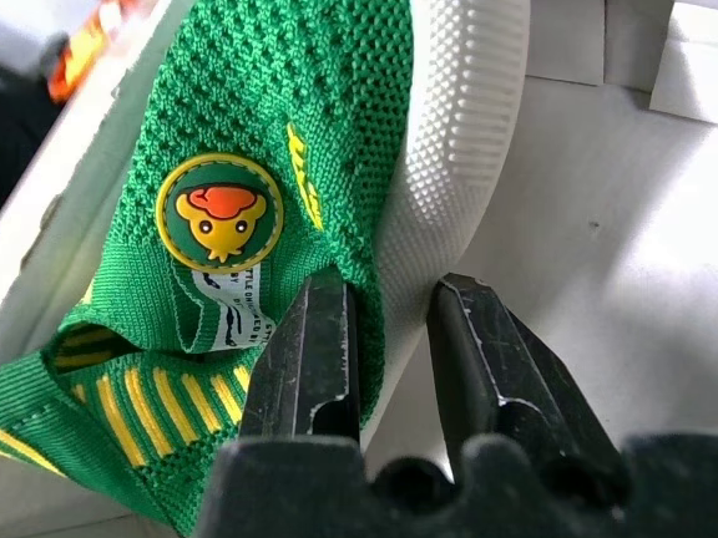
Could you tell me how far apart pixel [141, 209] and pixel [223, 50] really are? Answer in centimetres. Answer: 3.9
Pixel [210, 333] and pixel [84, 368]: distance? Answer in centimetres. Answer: 3.3
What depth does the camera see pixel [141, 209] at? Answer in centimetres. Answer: 10.9
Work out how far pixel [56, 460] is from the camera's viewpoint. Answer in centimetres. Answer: 11.4
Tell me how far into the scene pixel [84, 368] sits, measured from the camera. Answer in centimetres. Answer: 11.8
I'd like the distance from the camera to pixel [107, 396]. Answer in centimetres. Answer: 11.3
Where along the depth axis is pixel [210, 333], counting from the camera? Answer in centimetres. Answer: 11.4
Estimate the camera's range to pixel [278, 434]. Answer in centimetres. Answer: 6.2
